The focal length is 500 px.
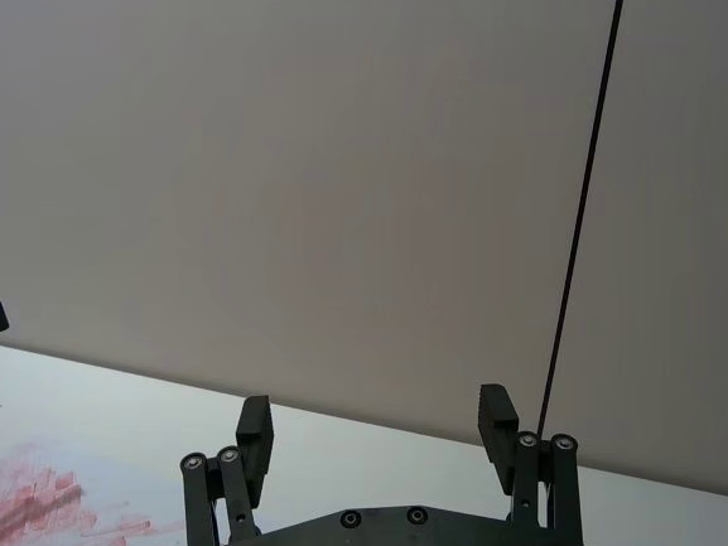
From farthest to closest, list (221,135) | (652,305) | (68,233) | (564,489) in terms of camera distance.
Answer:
(68,233) > (221,135) > (652,305) > (564,489)

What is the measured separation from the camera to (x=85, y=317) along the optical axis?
1.871 feet

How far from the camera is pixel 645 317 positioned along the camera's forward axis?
16.15 inches

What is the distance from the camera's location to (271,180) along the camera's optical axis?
1.521 feet

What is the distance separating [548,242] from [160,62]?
386 millimetres

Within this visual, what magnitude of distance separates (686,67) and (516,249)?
178 mm

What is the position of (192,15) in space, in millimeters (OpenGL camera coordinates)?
(-153, 230, -441)

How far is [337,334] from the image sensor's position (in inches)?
19.29

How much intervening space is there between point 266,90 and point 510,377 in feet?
1.12

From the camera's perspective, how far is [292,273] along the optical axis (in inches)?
19.07

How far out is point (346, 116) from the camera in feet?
1.41

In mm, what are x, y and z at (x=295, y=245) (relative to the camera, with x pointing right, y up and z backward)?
(-65, 26, -475)

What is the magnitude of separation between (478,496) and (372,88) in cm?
35.0

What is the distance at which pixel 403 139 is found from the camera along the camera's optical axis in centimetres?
42.2

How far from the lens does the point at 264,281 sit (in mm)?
495

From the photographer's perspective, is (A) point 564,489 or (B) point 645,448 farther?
(B) point 645,448

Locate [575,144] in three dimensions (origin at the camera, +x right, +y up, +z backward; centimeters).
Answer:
(16.7, 10.1, -38.9)

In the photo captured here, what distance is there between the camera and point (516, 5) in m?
0.37

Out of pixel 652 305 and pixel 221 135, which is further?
pixel 221 135

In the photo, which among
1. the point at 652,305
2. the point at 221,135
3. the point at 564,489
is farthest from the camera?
the point at 221,135

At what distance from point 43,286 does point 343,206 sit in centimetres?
38.4

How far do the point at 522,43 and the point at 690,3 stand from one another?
112 mm
